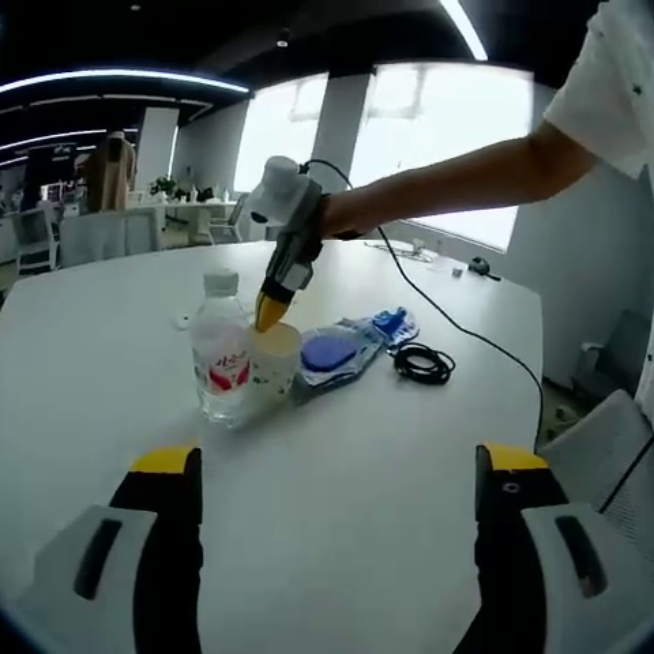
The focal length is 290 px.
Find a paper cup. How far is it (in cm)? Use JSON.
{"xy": [274, 350], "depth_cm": 30.8}
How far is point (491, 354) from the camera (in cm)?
59.8
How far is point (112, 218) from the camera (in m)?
0.789
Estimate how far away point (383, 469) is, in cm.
28.4
